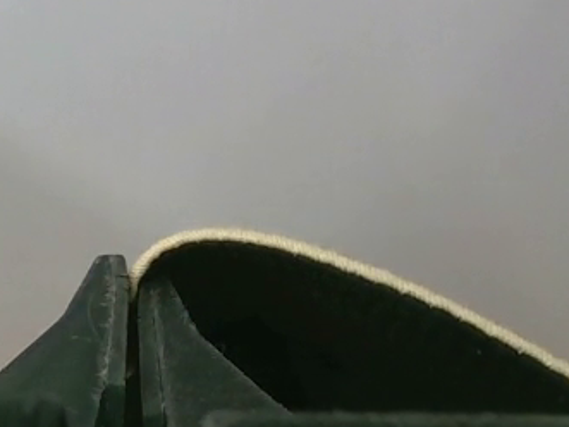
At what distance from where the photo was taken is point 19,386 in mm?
81

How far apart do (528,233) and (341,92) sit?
149mm

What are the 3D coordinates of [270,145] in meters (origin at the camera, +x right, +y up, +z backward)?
(-0.010, 0.040, -0.442)

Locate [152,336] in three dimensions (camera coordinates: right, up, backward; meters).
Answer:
(-0.018, -0.017, -0.101)

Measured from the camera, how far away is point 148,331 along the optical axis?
103 mm

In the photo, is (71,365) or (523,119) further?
(523,119)

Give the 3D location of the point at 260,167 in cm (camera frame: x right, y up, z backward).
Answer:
(-1.6, 2.8, -45.4)

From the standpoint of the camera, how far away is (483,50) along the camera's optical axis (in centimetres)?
39.5

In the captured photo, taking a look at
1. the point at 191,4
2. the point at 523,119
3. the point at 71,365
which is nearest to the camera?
the point at 71,365

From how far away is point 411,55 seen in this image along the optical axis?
1.306 ft

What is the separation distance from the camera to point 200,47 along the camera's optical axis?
39.9 cm

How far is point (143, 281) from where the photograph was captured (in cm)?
12.8

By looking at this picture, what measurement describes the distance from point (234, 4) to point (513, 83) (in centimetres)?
14.8

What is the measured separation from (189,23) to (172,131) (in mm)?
74

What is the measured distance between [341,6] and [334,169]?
105mm

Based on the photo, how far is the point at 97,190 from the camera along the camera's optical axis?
473 mm

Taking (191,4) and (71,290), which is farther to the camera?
(71,290)

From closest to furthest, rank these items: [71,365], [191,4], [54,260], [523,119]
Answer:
[71,365], [191,4], [523,119], [54,260]

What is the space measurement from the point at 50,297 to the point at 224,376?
49.3 centimetres

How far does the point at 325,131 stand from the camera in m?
0.432

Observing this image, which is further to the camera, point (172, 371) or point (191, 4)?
point (191, 4)

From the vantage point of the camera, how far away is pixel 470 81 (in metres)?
0.408

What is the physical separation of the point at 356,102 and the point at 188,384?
347 millimetres
